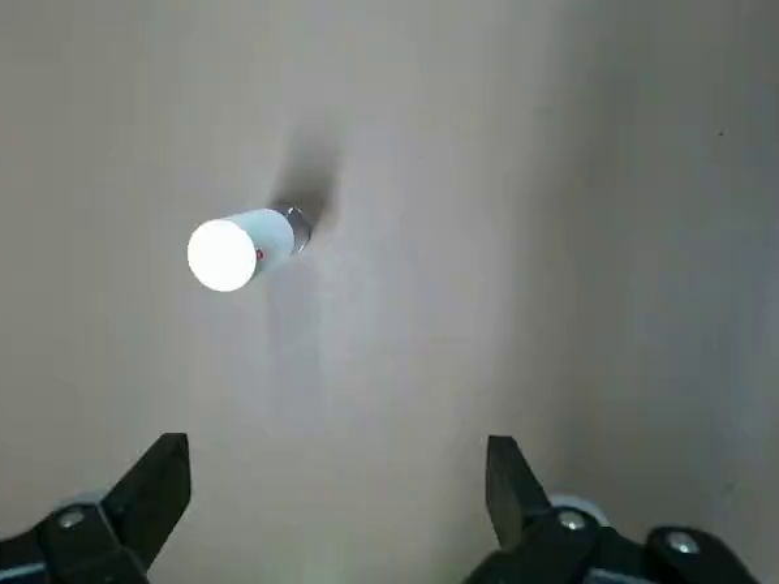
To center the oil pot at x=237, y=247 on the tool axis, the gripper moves 102 millimetres to the left and 43 millimetres up.
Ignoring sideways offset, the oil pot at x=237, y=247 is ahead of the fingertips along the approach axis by 261 millimetres.
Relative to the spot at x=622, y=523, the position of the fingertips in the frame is higher.
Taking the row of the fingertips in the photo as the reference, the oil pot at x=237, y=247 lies above it.
